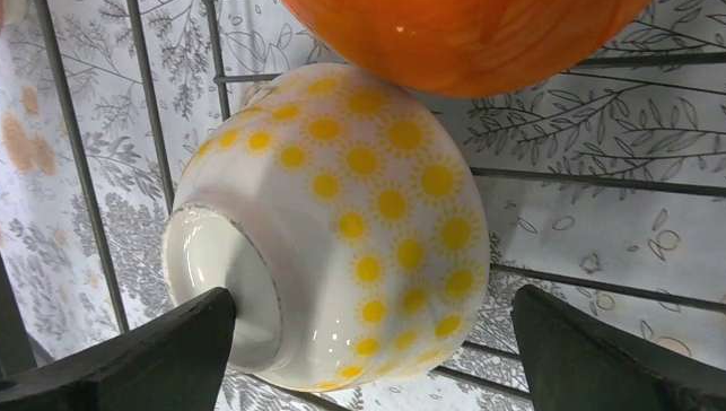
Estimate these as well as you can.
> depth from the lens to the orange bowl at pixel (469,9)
Roughly 9.9 cm from the viewpoint.
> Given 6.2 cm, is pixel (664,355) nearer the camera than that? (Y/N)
N
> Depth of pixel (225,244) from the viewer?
13.4 cm from the camera.
